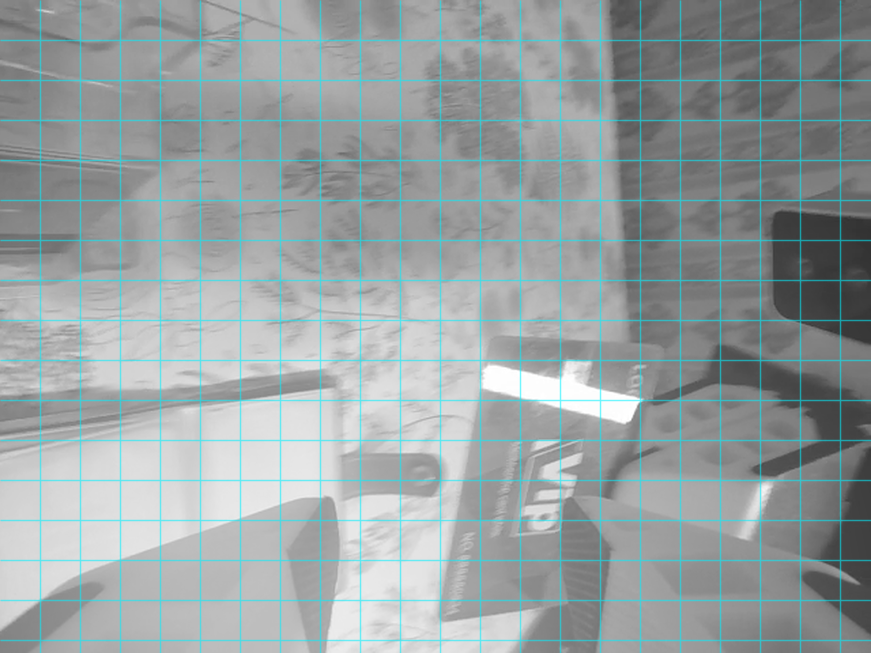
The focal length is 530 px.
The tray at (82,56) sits 18.2 cm from the gripper's fingertips.
